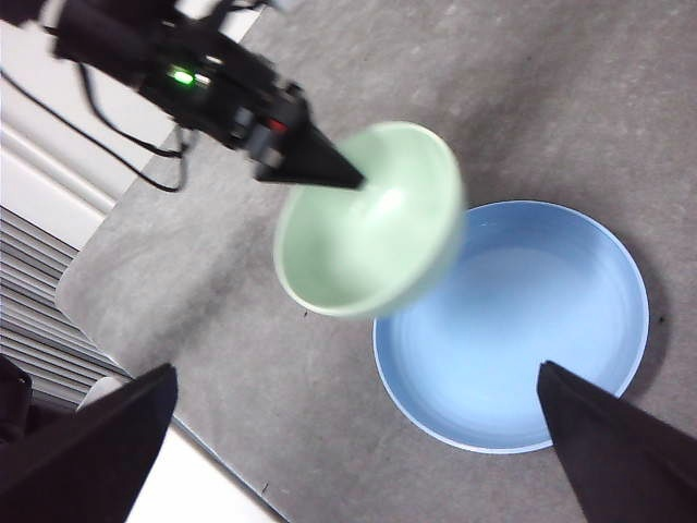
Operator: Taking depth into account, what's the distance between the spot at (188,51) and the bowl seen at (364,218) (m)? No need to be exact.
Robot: 0.17 meters
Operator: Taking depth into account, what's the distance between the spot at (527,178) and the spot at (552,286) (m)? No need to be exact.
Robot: 0.11 meters
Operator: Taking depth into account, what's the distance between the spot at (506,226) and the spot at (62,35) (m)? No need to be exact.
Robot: 0.33 meters
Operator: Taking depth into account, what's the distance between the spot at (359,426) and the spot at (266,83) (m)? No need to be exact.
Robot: 0.27 meters
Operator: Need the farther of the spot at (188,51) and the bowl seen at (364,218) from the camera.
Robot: The bowl seen at (364,218)
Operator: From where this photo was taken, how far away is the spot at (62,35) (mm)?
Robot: 279 millimeters
